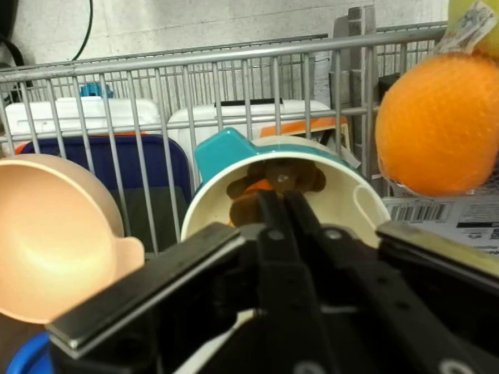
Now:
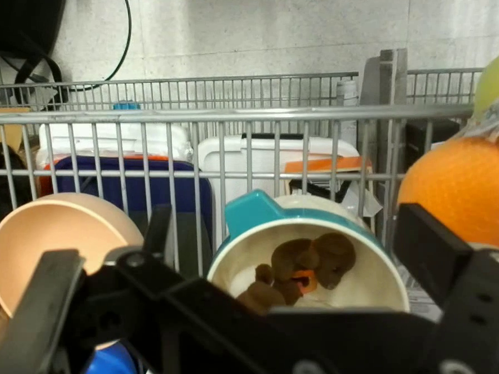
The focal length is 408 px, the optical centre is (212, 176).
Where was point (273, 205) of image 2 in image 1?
[246, 142]
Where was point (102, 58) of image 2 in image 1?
[65, 38]
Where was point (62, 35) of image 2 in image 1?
[20, 17]
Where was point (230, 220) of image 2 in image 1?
[201, 163]
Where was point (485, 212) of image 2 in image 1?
[466, 127]
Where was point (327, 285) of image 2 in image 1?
hidden
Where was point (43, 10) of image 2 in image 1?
out of view
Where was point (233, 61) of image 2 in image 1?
[201, 33]
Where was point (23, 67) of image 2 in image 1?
out of view
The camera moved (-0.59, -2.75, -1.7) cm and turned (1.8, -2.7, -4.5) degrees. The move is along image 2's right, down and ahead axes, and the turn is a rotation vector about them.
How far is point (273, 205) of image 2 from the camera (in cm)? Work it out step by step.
Match in image 1: (246, 142)
Lens distortion: small
Corrected for the turn = (246, 142) rotated by (-1.8, 2.7, 4.5) degrees = (267, 158)
Shift in y = 158 − 205 = -47 px
Pixels from centre = 158 − 176 = -18 px
Depth = (focal length × move down − pixels from centre × move ahead) ÷ shift = (408 × (-2.75) − (-18) × (-1.7)) ÷ (-47) = (-1122 − 30.6) ÷ (-47) = -1152.6 ÷ (-47) = 24.5 cm
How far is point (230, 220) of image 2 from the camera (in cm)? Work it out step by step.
Match in image 1: (201, 163)
Lens distortion: small
Corrected for the turn = (201, 163) rotated by (-1.8, 2.7, 4.5) degrees = (221, 176)
Shift in y = 176 − 220 = -44 px
Pixels from centre = 176 − 176 = 0 px
Depth = (focal length × move down − pixels from centre × move ahead) ÷ shift = (408 × (-2.75) − 0 × (-1.7)) ÷ (-44) = (-1122 − 0) ÷ (-44) = -1122 ÷ (-44) = 25.5 cm
